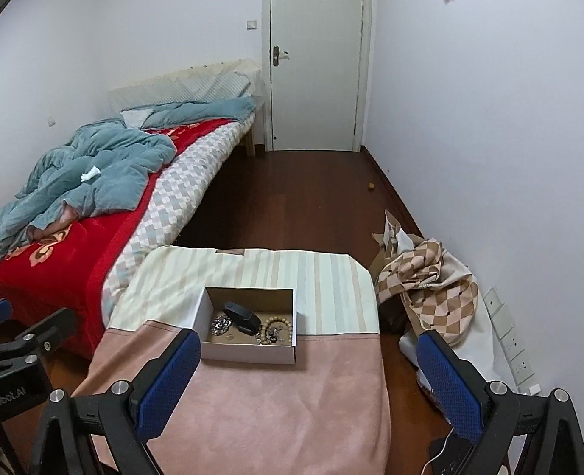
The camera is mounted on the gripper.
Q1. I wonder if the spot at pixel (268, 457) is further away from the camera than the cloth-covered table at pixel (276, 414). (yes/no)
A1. no

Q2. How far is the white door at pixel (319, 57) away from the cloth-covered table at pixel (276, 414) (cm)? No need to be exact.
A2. about 243 centimeters

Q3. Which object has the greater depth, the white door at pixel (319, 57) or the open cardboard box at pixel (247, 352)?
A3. the white door

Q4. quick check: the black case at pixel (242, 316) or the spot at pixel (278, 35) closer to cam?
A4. the black case at pixel (242, 316)

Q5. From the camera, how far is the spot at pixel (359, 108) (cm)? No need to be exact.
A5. about 219 centimeters

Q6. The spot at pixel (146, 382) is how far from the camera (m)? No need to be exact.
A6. about 0.07 meters

